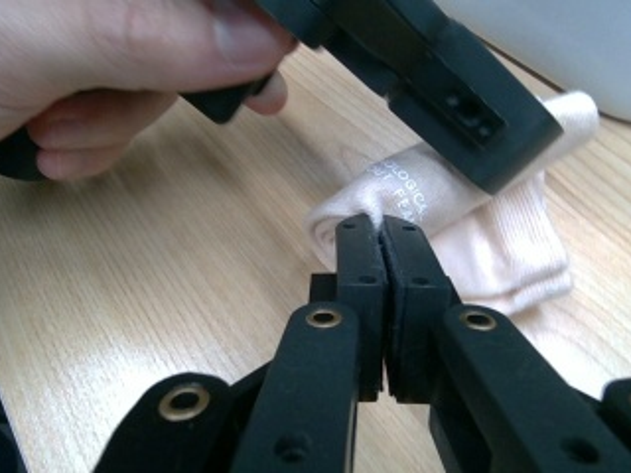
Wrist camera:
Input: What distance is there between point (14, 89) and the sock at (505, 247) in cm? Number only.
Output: 11.5
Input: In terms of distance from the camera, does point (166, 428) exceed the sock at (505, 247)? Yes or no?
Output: No.
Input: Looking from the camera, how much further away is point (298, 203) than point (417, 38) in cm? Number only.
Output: 8.5
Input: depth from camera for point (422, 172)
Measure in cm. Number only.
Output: 9.8
